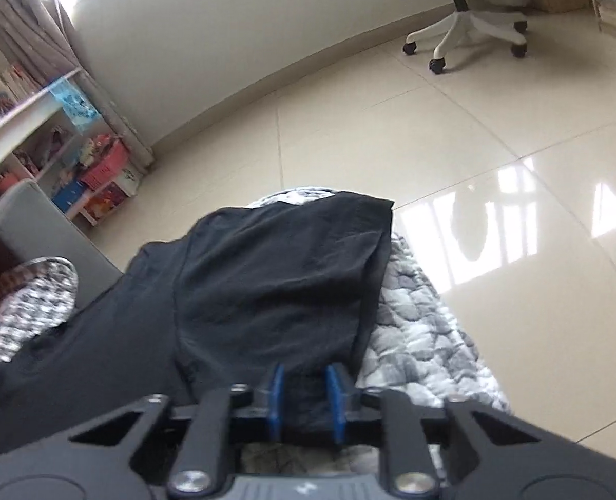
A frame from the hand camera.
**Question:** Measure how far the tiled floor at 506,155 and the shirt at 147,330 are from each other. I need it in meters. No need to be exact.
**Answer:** 0.89 meters

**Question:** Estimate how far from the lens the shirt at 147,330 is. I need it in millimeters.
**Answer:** 242 millimeters

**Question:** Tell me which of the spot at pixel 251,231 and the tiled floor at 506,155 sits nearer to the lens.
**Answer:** the spot at pixel 251,231

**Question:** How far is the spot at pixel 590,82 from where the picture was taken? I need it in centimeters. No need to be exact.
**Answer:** 87 centimeters

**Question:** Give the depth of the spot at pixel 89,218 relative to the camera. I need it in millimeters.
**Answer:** 1892 millimeters

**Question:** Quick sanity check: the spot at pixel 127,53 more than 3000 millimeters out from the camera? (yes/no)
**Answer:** no

